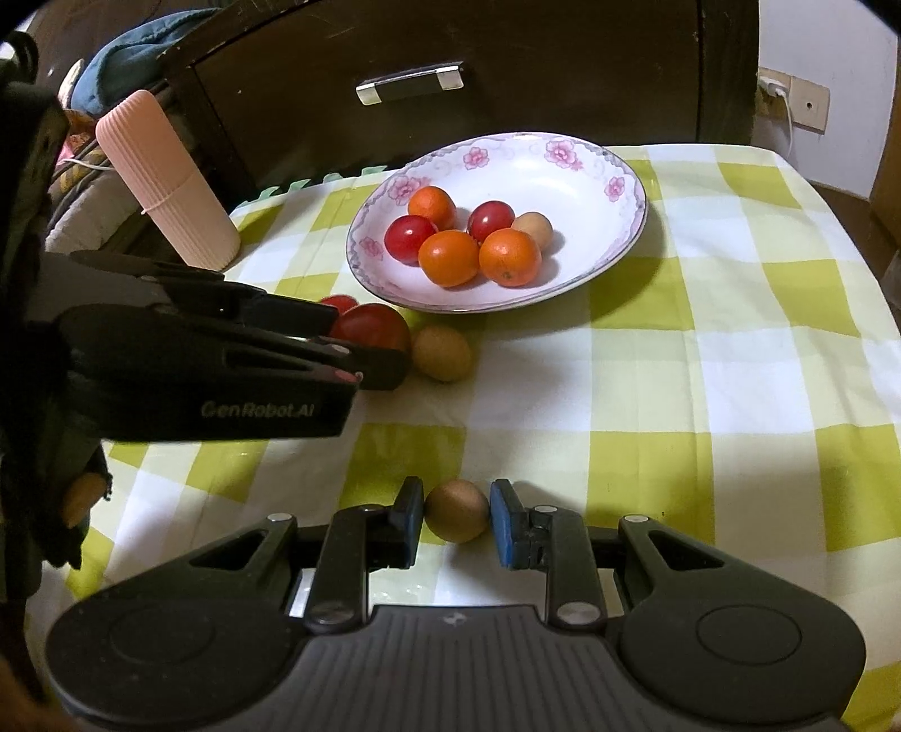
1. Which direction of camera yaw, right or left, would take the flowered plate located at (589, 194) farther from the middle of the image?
Left.
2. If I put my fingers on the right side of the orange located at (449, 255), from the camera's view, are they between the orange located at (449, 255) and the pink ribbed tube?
No.
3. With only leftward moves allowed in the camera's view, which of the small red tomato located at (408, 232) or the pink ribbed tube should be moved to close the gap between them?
The small red tomato.
